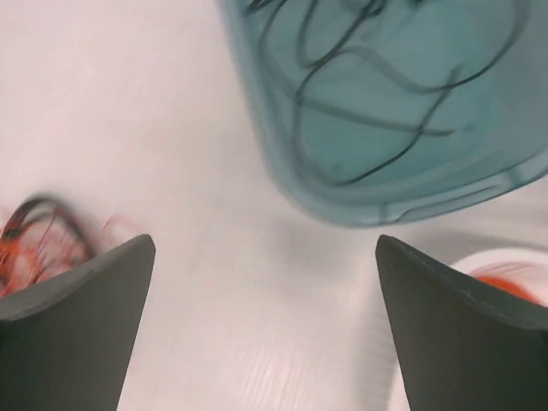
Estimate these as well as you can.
Point column 278, row 195 lies at roughly 39.6 cm from the camera.
Of the pair point column 201, row 176 and point column 473, row 323, the one farther out is point column 201, row 176.
In the depth comparison of point column 449, row 170 and point column 496, row 363, the closer one is point column 496, row 363.
The camera sees point column 343, row 246 at a depth of 38.6 cm.
Relative to the camera, point column 489, row 157 sits at a depth of 37.3 cm.
Going straight from point column 489, row 157 to point column 473, row 323 covers 34.1 cm.
As the crow flies, point column 496, row 363 to point column 449, row 170 is 33.4 cm.
